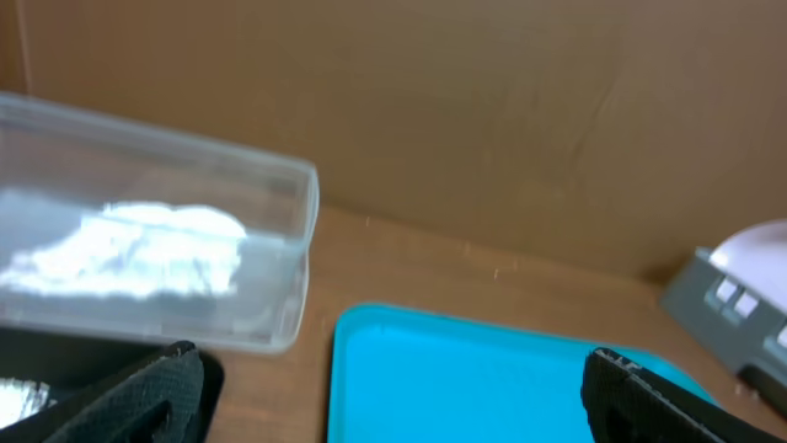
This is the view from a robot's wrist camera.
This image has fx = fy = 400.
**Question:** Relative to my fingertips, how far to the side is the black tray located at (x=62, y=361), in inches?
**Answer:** left 8.3 in

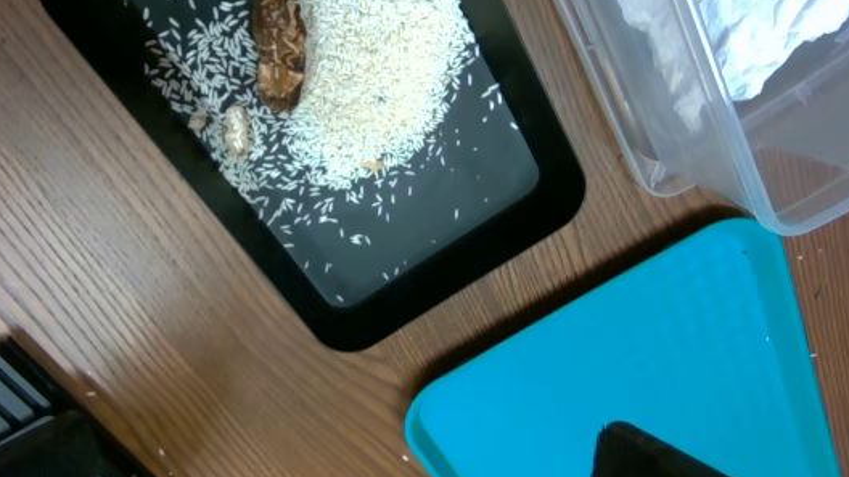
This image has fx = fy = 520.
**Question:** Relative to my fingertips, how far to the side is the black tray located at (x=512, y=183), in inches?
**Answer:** right 4.2 in

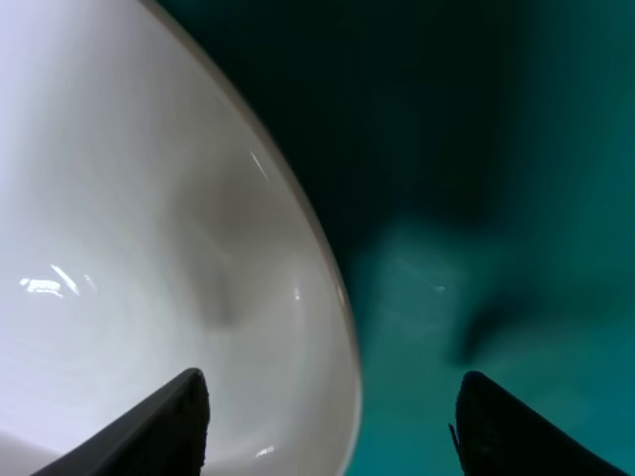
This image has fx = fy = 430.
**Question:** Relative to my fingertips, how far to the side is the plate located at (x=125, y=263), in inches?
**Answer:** left 2.1 in

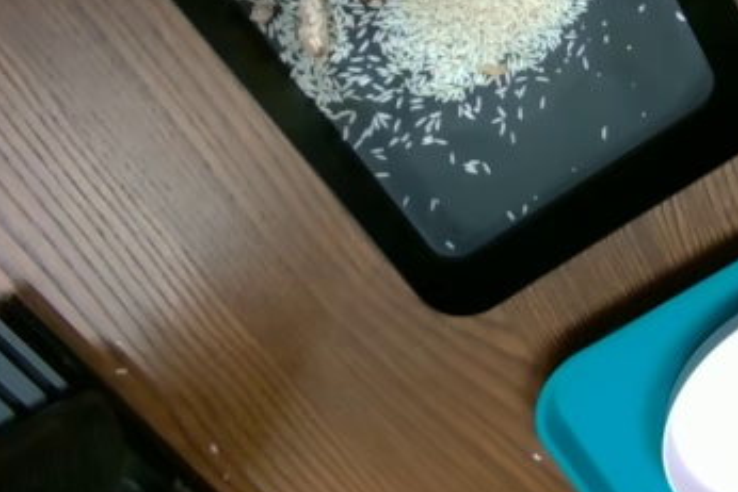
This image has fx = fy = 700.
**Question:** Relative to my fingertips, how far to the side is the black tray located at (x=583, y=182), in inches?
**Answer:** right 2.5 in

